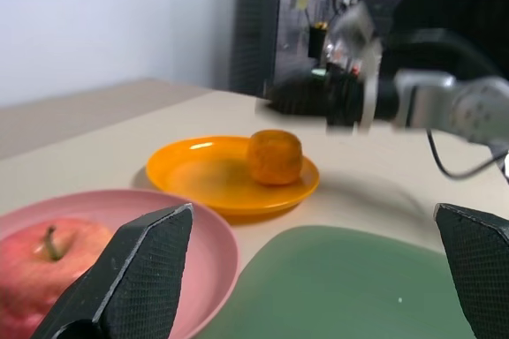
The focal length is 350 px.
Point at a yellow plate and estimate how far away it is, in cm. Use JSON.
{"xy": [201, 178], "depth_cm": 41.0}
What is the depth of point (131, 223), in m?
0.079
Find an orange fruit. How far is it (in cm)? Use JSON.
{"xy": [275, 157], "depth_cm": 38.2}
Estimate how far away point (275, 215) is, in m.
0.359
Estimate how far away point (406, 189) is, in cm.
44.9
